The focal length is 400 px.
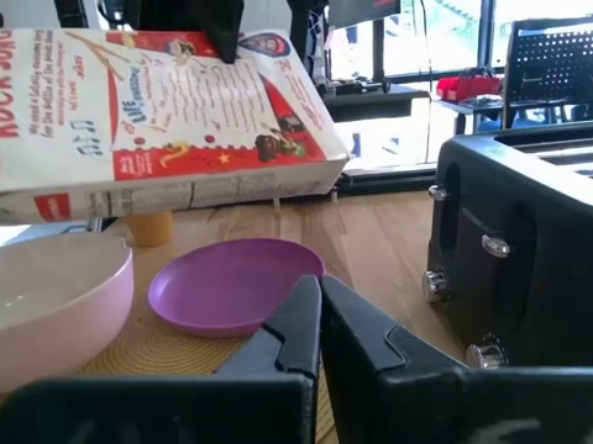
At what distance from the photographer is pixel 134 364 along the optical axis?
0.36 m

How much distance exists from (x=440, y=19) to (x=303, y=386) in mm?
3981

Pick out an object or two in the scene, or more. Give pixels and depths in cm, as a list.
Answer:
- white bowl [16, 310]: 40.0 cm
- small purple plate [239, 284]: 47.0 cm

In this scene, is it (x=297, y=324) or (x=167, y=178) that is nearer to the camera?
(x=297, y=324)

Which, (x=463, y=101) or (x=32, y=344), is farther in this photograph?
(x=463, y=101)

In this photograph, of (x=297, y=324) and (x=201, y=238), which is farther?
(x=201, y=238)

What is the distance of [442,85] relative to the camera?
338.6 centimetres

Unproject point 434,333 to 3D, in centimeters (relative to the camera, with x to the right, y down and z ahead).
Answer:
(12.7, 10.4, 37.5)

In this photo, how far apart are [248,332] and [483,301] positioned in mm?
198

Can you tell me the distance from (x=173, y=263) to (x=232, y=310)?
4.44 inches

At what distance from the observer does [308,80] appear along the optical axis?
43.3 centimetres

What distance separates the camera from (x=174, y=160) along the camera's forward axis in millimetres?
317

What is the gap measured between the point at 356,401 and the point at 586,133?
0.41 m

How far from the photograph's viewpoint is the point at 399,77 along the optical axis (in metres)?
3.55

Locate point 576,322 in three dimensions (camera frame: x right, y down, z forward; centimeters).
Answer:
(14.7, 5.3, 21.4)

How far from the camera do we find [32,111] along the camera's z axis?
296 millimetres

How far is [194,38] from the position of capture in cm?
41.4

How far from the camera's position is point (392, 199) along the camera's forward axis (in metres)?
0.73
